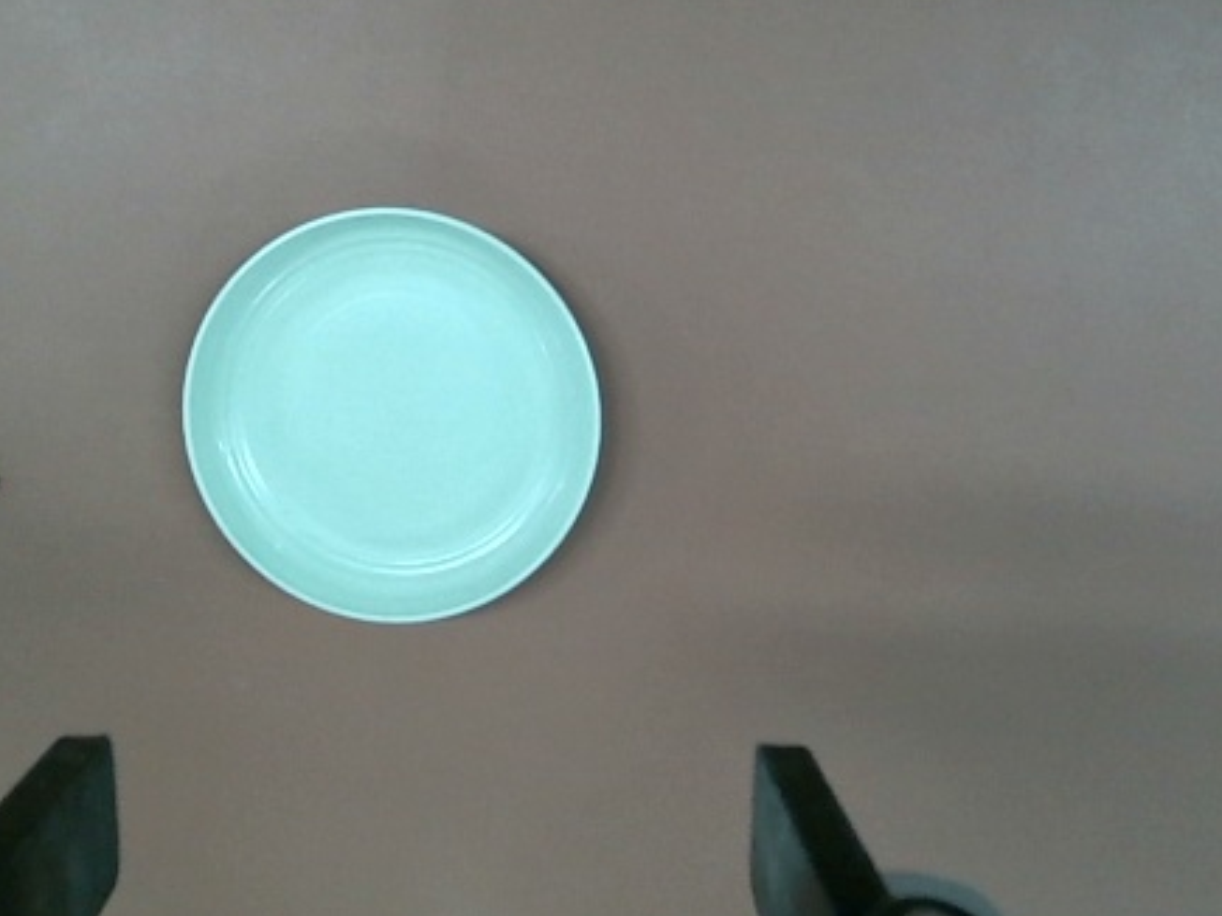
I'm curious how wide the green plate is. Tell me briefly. About 200 mm.
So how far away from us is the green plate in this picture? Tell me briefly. 534 mm.
